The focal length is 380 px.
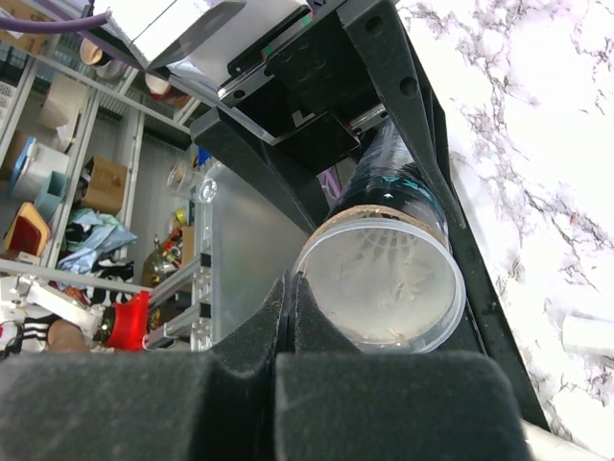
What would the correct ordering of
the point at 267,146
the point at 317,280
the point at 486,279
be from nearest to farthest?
the point at 317,280, the point at 267,146, the point at 486,279

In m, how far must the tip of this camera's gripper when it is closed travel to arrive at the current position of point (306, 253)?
0.021

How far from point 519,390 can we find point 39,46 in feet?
8.488

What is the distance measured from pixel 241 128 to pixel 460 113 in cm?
37.4

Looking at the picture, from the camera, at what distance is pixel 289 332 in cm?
9.1

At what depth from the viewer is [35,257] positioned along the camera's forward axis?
5.751ft

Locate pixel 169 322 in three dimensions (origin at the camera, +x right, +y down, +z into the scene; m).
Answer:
(-0.322, 0.206, 0.861)

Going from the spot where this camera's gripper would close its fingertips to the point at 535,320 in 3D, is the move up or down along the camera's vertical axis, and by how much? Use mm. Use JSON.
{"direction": "down", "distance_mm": 63}

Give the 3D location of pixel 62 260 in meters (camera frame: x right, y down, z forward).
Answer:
(-1.188, 0.136, 1.796)

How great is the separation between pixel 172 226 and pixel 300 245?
6.536 feet

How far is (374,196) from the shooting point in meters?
0.169

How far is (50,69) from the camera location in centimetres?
227.1

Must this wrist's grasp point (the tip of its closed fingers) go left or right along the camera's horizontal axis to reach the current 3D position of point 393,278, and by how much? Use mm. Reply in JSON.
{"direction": "right", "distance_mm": 45}

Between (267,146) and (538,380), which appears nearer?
(267,146)

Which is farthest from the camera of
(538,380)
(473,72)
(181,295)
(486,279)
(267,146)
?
(181,295)

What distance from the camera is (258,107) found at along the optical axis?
209mm

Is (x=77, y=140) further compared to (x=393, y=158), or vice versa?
(x=77, y=140)

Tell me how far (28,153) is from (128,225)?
600 millimetres

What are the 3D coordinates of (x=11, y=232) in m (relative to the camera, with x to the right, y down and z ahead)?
(-1.451, 0.002, 1.815)

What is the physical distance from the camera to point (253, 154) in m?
0.200

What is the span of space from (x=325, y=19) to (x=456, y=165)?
0.344m

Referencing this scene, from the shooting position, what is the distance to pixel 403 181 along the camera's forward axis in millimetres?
187

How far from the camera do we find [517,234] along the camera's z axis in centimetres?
38.5

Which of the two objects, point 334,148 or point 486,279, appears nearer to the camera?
point 334,148

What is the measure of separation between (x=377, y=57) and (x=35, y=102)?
2827mm

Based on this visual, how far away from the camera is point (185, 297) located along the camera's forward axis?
887mm

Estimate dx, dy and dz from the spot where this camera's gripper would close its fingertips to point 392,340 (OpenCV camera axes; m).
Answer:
(0.044, 0.030, 0.023)
